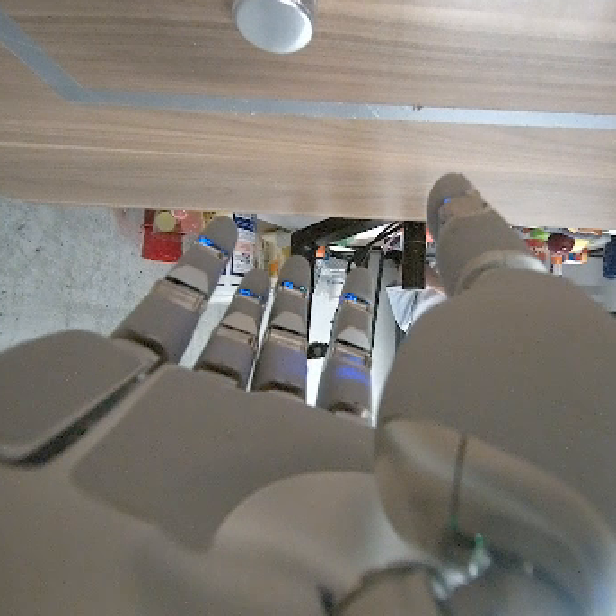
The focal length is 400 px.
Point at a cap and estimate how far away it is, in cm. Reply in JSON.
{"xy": [275, 4], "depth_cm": 16.9}
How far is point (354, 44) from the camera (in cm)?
21.0
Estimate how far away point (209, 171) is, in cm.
38.6
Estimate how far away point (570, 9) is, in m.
0.186
